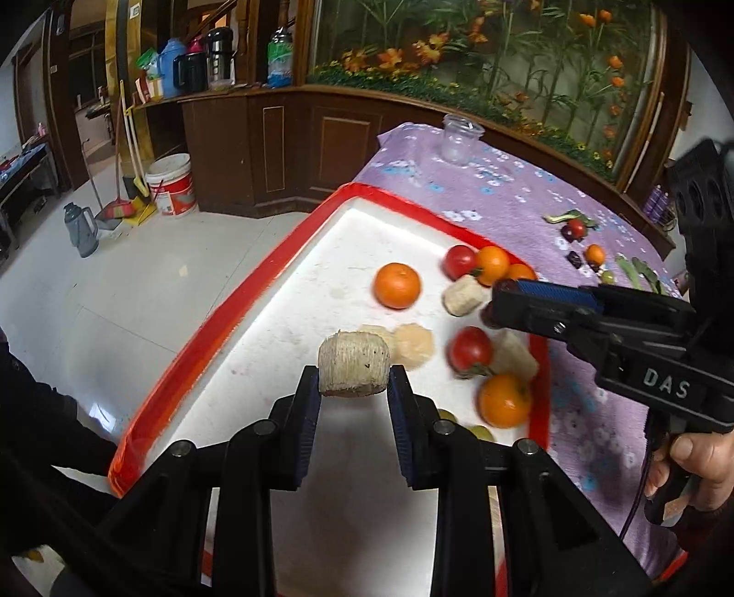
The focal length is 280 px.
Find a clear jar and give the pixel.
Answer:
(457, 138)

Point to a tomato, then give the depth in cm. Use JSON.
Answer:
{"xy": [470, 349], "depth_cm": 16.1}

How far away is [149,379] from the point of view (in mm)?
842

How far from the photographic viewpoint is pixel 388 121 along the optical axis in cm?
110.5

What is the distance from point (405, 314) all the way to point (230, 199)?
5.063 feet

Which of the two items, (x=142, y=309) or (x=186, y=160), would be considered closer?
(x=142, y=309)

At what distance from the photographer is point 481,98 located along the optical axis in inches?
38.41

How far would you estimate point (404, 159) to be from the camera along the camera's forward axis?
1.299 feet

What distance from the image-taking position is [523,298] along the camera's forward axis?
0.12 metres

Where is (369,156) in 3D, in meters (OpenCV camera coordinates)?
(0.079, -0.711, 1.270)

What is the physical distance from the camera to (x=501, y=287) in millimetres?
138

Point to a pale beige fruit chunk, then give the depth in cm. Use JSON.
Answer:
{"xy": [353, 369], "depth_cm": 10.6}

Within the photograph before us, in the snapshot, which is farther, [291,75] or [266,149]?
[266,149]

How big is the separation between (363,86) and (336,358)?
53.76 inches

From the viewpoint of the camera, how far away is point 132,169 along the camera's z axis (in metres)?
1.31

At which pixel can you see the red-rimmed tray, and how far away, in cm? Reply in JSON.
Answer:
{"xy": [220, 322], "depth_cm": 14.6}

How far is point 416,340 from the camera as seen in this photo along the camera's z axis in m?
0.16

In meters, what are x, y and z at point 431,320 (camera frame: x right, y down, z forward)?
(0.058, 0.014, 0.201)

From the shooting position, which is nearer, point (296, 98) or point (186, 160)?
point (296, 98)

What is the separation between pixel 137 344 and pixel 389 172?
1.16m

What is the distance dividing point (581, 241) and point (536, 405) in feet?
1.23
